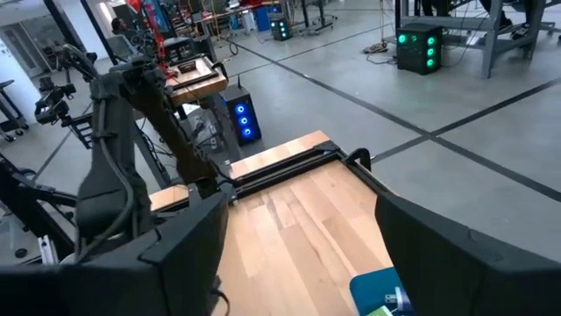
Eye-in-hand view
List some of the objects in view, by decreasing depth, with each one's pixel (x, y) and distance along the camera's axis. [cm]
- blue bin: [262, 21]; 673.6 cm
- black computer tower: [280, 27]; 621.2 cm
- black computer tower: [419, 46]; 320.0 cm
- gray metal workbench: [493, 46]; 278.8 cm
- black computer tower: [241, 111]; 263.2 cm
- black metal frame: [81, 126]; 184.7 cm
- black metal frame: [358, 161]; 75.2 cm
- black metal frame: [21, 196]; 58.3 cm

